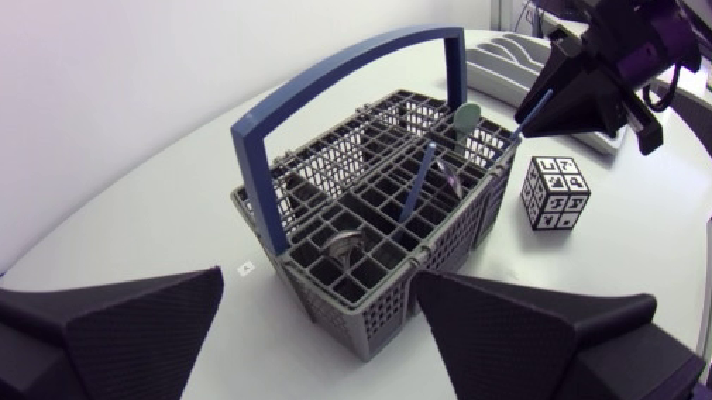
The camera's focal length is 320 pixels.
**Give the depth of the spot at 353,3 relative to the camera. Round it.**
Depth: 71 cm.

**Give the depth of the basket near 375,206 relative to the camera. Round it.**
Depth: 24 cm.

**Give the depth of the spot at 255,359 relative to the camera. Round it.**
Depth: 26 cm.

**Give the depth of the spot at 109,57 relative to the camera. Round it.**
Depth: 39 cm.

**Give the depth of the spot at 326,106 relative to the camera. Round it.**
Depth: 57 cm.

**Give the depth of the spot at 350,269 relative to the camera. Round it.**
Depth: 19 cm.

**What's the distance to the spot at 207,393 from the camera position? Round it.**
Approximately 24 cm.

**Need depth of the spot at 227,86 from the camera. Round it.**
Roughly 60 cm.

